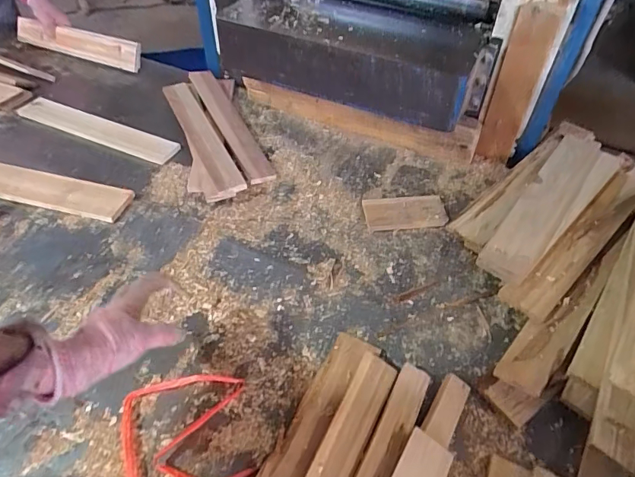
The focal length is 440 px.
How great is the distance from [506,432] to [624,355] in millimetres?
187

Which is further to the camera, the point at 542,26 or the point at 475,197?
the point at 475,197

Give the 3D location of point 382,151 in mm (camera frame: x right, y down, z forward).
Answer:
(151, -204, 1005)

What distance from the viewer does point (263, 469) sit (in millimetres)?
575

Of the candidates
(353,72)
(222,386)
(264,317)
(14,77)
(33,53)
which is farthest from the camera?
(33,53)

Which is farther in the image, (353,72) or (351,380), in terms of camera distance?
(353,72)

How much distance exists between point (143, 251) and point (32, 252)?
202 millimetres

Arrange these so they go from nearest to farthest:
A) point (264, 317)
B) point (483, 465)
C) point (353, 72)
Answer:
1. point (483, 465)
2. point (264, 317)
3. point (353, 72)

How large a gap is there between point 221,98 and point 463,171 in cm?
64.7

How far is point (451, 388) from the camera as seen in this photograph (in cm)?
64.1

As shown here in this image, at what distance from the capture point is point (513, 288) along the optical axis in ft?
2.31

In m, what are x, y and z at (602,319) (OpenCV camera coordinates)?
(0.435, 0.122, 0.656)

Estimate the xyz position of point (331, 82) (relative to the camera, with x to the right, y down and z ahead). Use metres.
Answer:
(0.028, -0.311, 0.861)

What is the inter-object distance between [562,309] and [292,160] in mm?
605

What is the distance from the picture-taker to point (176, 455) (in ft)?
1.96

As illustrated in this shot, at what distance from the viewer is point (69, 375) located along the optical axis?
1.442ft

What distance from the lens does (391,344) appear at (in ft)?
2.28

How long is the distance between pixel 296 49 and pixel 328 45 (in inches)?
2.73

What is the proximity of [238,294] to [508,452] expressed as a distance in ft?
1.53

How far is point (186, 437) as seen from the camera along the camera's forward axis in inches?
24.07

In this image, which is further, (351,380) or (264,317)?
(264,317)

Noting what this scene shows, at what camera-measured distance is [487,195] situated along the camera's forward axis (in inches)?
34.18

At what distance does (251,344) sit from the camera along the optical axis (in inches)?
27.55
